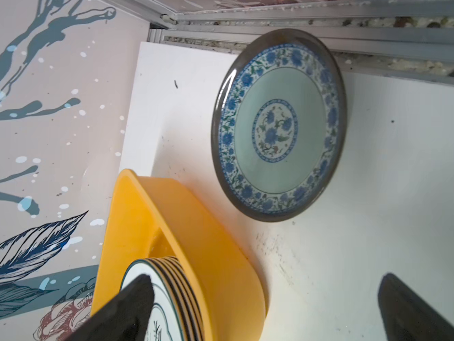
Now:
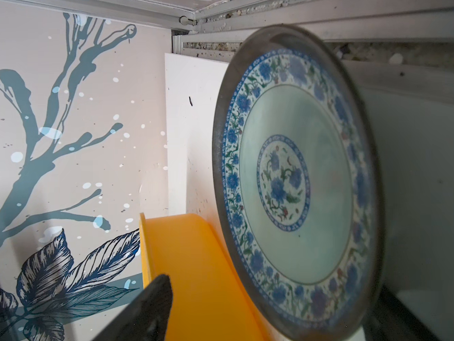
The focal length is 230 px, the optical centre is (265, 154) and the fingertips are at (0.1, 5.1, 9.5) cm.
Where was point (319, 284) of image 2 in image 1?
[299, 185]
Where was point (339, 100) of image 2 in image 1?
[324, 71]
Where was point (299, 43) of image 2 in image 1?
[305, 40]
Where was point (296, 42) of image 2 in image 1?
[302, 39]
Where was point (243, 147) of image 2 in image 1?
[240, 112]
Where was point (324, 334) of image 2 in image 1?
[306, 203]
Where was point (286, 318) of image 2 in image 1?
[274, 213]
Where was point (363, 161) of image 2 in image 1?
[335, 101]
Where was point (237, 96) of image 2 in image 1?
[243, 74]
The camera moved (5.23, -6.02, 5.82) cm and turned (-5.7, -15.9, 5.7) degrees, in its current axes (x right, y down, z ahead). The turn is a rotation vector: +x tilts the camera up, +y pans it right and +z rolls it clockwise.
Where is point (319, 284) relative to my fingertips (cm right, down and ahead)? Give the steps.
Match in image 1: (299, 185)
Lens distortion: small
Corrected for the turn = (299, 185) rotated by (5.7, 15.9, -5.7) degrees = (370, 156)
Shift in y = 156 - 284 = -128 px
Pixels from centre = 156 - 154 = 2 px
Depth = (focal length × move down - pixels from centre × move ahead) / shift = (230 × (-6.02) - 2 × 5.82) / (-128) = (-1384.6 - 11.64) / (-128) = -1396.24 / (-128) = 10.9 cm
Right of the camera ≈ 2.6 cm
Down from the camera ≈ 5.7 cm
From the fingertips = (right, down, depth) - fingertips = (2.6, 5.7, 10.9) - (0.1, 5.1, 9.5) = (2.5, 0.6, 1.4) cm
Is that point where the fingertips would close? maybe
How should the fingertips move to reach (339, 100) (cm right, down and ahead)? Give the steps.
Match in image 1: (324, 71)
Lens distortion: small, but non-square pixels can throw off triangulation
Depth ≈ 9.0 cm
Right of the camera = (x - centre x) × depth / focal length = (339 - 265) × 9.0 / 230 = 2.9 cm
Down from the camera = (y - centre y) × depth / focal length = (100 - 154) × 9.0 / 230 = -2.1 cm
From the fingertips = (right, down, depth) - fingertips = (2.9, -2.1, 9.0) - (0.1, 5.1, 9.5) = (2.8, -7.2, -0.5) cm
Is that point where the fingertips would close? no
